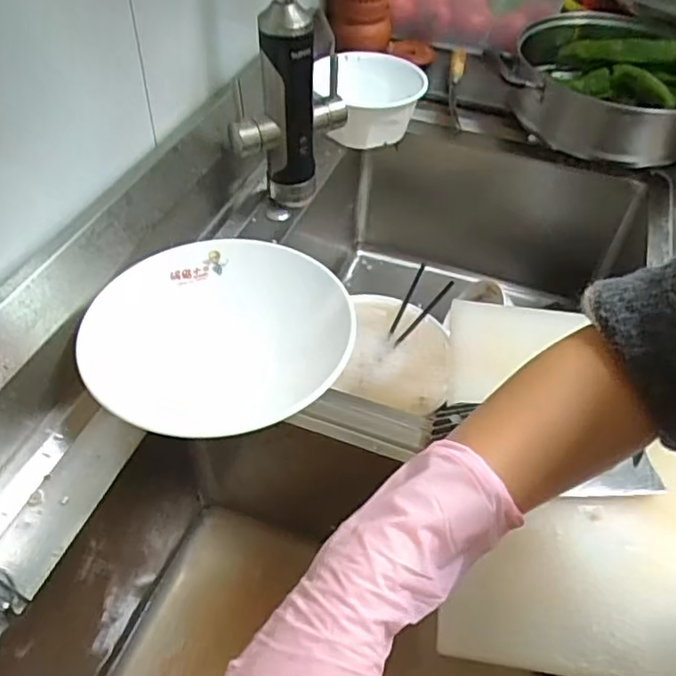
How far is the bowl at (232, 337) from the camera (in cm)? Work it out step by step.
Edge pixels: (75, 337), (355, 337)
Actual size ≈ 24.0 cm
Size in pixels = 355 - 75 = 280 px
Focal length ≈ 620 px
Depth = focal length * actual size / size in pixels = 620 * 24.0 / 280 = 53.1 cm
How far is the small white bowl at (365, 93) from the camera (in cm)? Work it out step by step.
Edge pixels: (313, 90), (427, 90)
Actual size ≈ 16.2 cm
Size in pixels = 427 - 313 = 114 px
Depth = focal length * actual size / size in pixels = 620 * 16.2 / 114 = 88.1 cm
